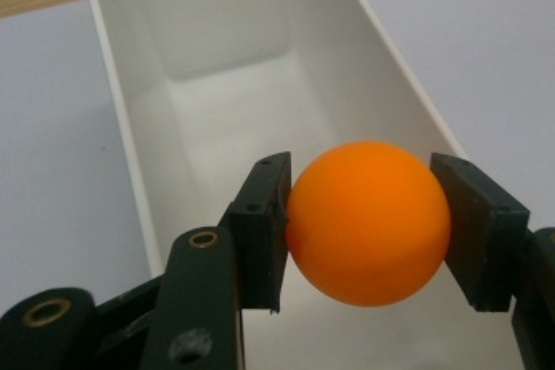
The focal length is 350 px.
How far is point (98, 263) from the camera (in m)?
0.190
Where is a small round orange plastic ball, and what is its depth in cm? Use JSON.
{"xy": [369, 235], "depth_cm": 7.9}
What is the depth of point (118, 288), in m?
0.185
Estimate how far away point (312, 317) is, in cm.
18.1
